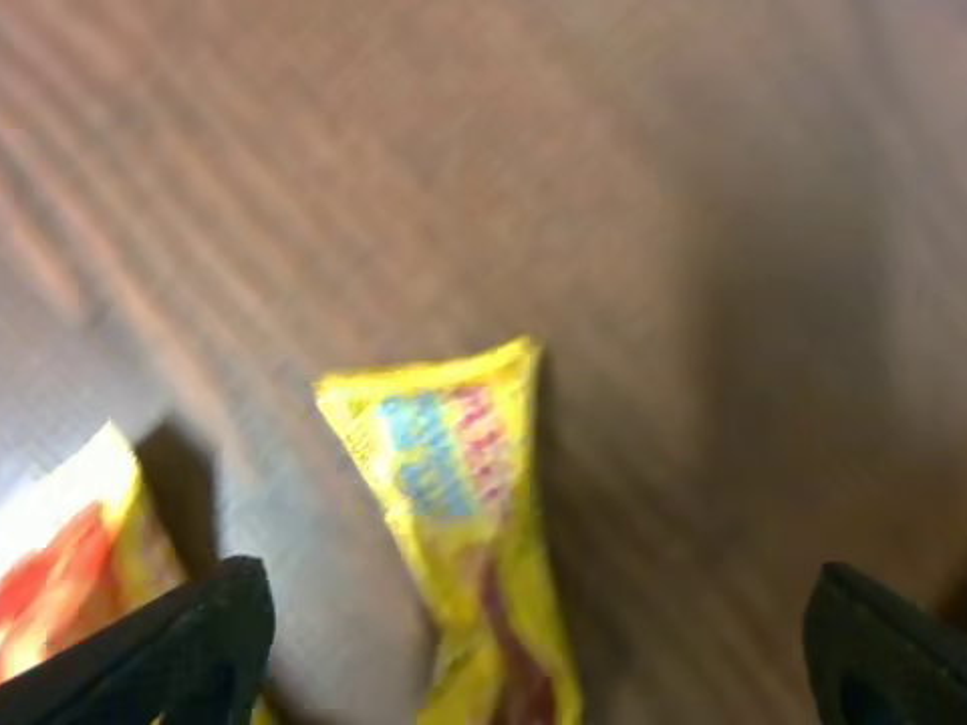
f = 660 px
Fingertips to the yellow packet located at (460,506): how far?
Answer:
4.5 centimeters
If you want to line up with the red-and-yellow packet located at (7,587), is it a left or a right move?
Answer:
left
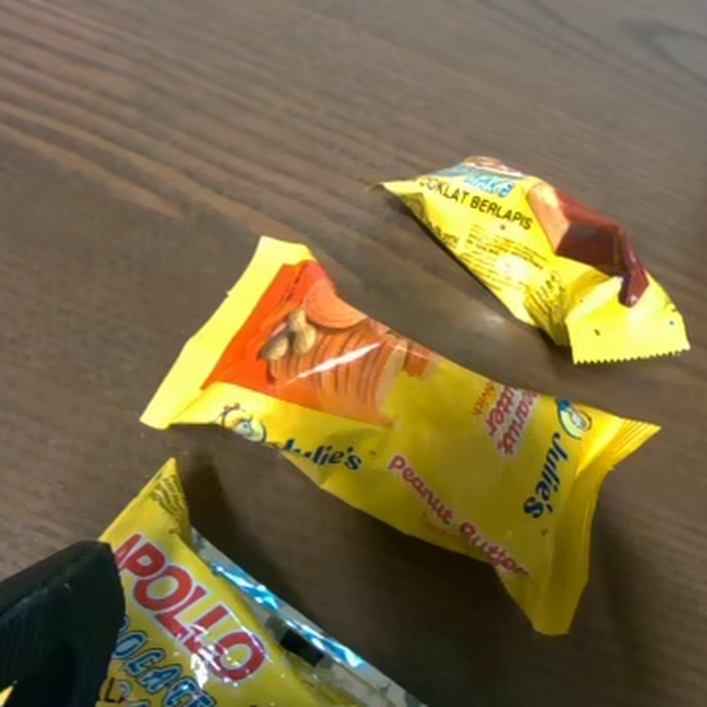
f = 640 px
Fingertips to the yellow chocolate packet located at (535,232): how far?
Answer:
13.5 centimeters
If you want to line up with the yellow Apollo packet located at (222,629), is it a left or a right move?
Answer:
left
